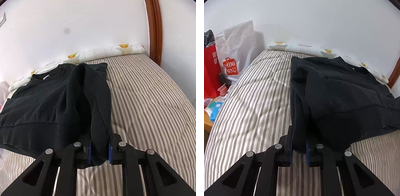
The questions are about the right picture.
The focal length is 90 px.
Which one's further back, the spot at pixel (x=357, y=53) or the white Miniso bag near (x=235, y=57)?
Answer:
spot at pixel (x=357, y=53)
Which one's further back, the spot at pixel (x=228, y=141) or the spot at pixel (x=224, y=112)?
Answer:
spot at pixel (x=224, y=112)
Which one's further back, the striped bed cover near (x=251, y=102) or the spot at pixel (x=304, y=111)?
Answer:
striped bed cover near (x=251, y=102)
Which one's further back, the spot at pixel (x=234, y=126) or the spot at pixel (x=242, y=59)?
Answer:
spot at pixel (x=242, y=59)
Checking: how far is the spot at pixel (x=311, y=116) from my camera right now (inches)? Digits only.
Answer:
4.4
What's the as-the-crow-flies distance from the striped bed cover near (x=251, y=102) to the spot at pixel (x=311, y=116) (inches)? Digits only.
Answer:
5.1
